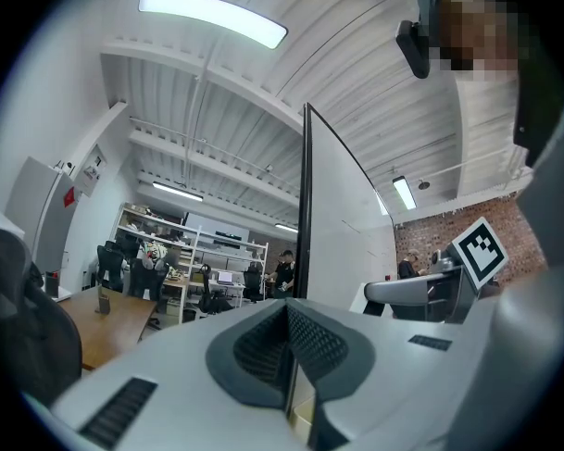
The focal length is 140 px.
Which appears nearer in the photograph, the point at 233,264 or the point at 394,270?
the point at 394,270

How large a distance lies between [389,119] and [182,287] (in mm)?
4200

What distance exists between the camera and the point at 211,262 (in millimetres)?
4512

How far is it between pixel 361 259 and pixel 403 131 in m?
2.333

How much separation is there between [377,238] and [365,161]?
2228 mm

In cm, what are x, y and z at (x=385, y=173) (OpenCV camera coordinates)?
(205.6, -103.5, 229.0)

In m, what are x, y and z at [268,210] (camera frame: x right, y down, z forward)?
(-0.475, -0.507, 4.728)

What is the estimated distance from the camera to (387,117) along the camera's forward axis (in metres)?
1.288

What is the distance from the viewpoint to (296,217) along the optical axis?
16.383 feet

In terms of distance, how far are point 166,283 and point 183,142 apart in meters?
2.557

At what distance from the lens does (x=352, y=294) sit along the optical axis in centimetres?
30.9

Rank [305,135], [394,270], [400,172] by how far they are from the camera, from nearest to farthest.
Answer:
1. [305,135]
2. [394,270]
3. [400,172]

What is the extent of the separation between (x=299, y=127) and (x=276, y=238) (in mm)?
4415

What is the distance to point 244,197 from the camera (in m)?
3.969

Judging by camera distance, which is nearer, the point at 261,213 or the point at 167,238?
the point at 167,238

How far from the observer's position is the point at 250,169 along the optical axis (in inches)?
108.91

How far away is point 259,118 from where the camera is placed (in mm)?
1653

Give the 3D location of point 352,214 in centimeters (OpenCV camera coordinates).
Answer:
(21.3, -3.4, 39.5)

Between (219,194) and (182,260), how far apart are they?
210.8cm

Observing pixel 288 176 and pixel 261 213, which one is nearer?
pixel 288 176

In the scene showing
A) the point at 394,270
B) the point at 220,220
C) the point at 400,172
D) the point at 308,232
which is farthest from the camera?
the point at 220,220

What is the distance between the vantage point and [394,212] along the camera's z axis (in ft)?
11.055

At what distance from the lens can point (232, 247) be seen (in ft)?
16.128
